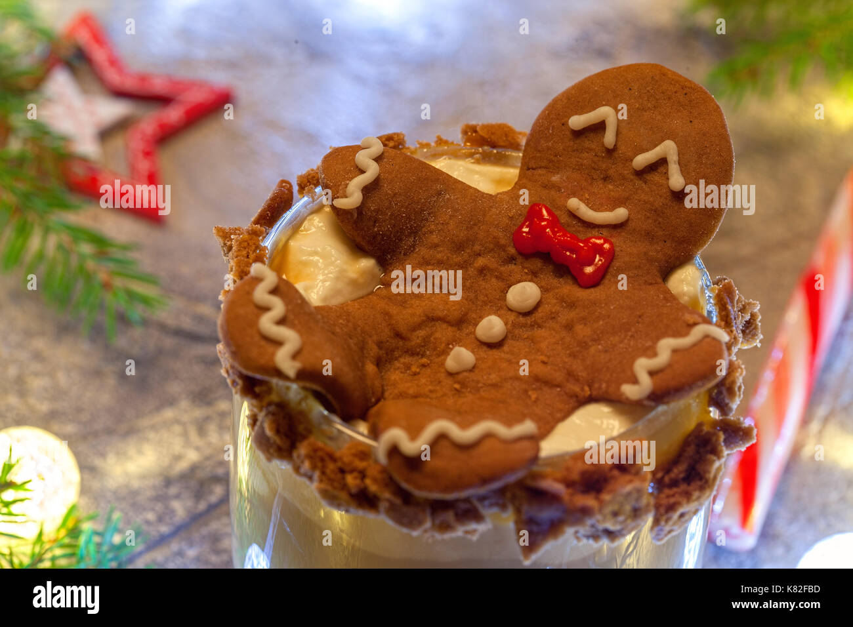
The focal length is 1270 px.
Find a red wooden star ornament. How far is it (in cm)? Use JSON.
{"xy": [144, 129], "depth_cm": 34.7}
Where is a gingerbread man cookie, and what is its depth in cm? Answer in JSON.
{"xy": [505, 252], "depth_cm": 20.6}
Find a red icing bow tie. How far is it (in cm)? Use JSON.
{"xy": [563, 244], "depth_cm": 20.2}
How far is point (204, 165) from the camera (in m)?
0.35
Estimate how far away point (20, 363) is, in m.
0.30
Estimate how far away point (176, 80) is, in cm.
36.2
